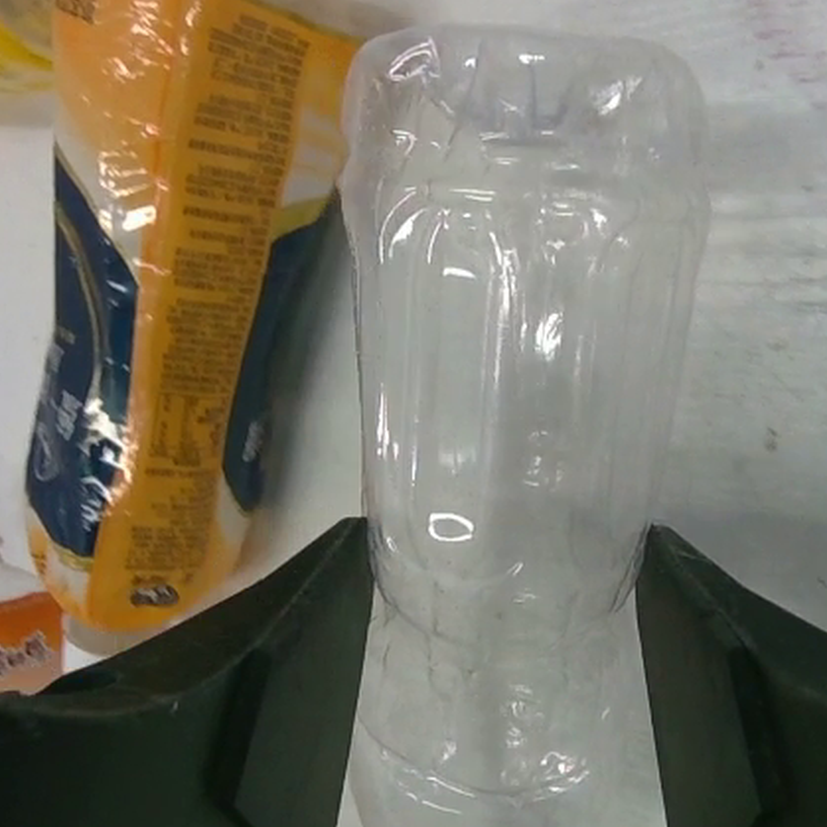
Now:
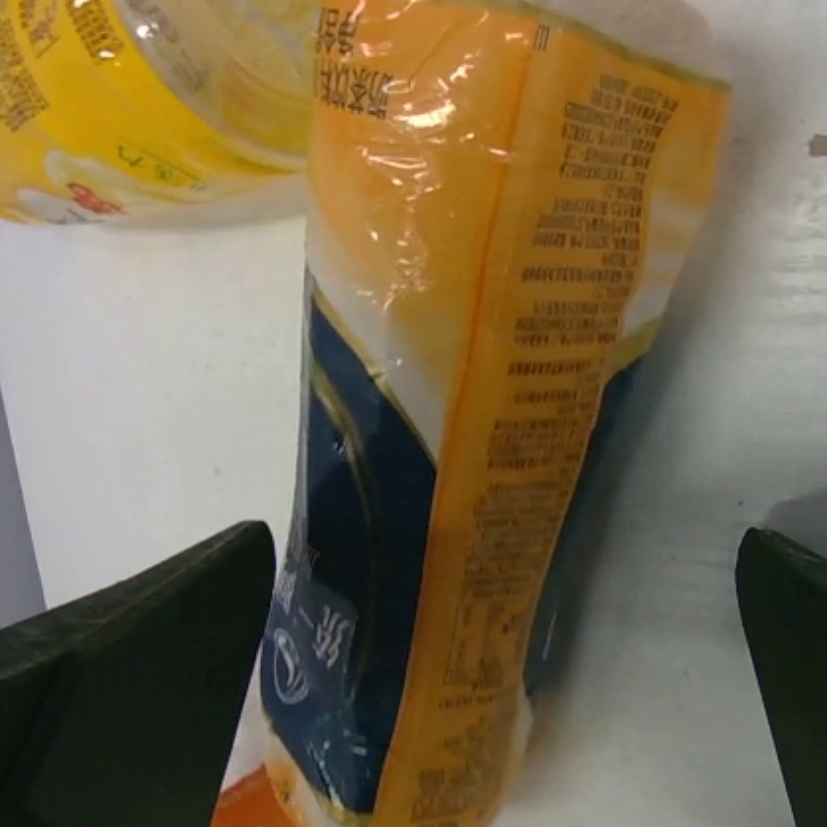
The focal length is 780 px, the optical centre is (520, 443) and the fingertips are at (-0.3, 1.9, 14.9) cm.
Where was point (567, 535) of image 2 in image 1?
[252, 358]
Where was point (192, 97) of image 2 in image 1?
out of view
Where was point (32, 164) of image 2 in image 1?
out of view
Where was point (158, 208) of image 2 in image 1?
out of view
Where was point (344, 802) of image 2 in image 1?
[74, 550]
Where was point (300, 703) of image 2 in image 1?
[50, 479]
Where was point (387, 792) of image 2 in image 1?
[105, 539]
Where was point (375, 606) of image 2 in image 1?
[99, 389]
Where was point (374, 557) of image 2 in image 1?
[97, 349]
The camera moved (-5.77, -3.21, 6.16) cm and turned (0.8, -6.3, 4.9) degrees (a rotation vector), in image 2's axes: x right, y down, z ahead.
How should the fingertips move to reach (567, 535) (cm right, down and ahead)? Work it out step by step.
Match in image 1: (252, 358)
Lens distortion: small
With the camera's turn undone = (252, 358) rotated by (-0.8, 6.3, -4.9) degrees = (339, 390)
Parallax in x = 339 - 567 = -228 px
Pixels from centre = 339 - 520 = -181 px
Depth = (focal length * move right - pixels from centre * move ahead) / parallax = (780 * (-5.77) - (-181) * 6.16) / (-228) = (-4500.6 - (-1114.96)) / (-228) = -3385.64 / (-228) = 14.8 cm
Right of the camera = (x - centre x) * depth / focal length = (567 - 520) * 14.8 / 780 = 0.9 cm
Down from the camera = (y - centre y) * depth / focal length = (535 - 443) * 14.8 / 780 = 1.7 cm
Offset = (right, down, depth) - fingertips = (0.9, 1.7, 14.8) - (-0.3, 1.9, 14.9) = (1.2, -0.2, -0.1) cm
Between the fingers? yes
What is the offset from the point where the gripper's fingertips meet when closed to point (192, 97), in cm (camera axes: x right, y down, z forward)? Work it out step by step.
Match in image 1: out of view, so can't triangulate
Estimated depth ≈ 13.6 cm
Right of the camera = (x - centre x) * depth / focal length = (192 - 520) * 13.6 / 780 = -5.7 cm
Down from the camera = (y - centre y) * depth / focal length = (97 - 443) * 13.6 / 780 = -6.0 cm
Offset = (right, down, depth) - fingertips = (-5.7, -6.0, 13.6) - (-0.3, 1.9, 14.9) = (-5.4, -7.9, -1.3) cm
Between the fingers? no
